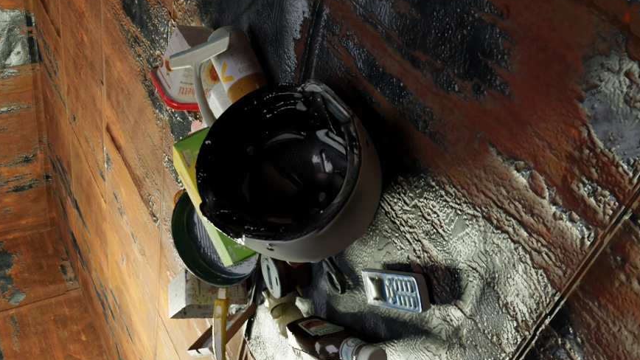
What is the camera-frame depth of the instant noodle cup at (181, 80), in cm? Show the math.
Opposite edges: (187, 25), (171, 108)
Physical size across the line of sight ≈ 15.2 cm
Size in pixels = sqrt((187 - 171)^2 + (108 - 25)^2) = 85 px
Focal length ≈ 680 px
Depth = focal length * physical size / size in pixels = 680 * 15.2 / 85 = 121.6 cm
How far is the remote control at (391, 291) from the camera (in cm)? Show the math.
Opposite edges: (363, 287), (428, 293)
Physical size across the line of sight ≈ 8.4 cm
Size in pixels = sqrt((428 - 363)^2 + (293 - 287)^2) = 65 px
Depth = focal length * physical size / size in pixels = 680 * 8.4 / 65 = 87.9 cm
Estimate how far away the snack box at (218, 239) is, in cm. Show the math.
Opposite edges: (187, 135), (236, 264)
Physical size across the line of sight ≈ 22.3 cm
Size in pixels = sqrt((236 - 187)^2 + (264 - 135)^2) = 138 px
Depth = focal length * physical size / size in pixels = 680 * 22.3 / 138 = 109.9 cm
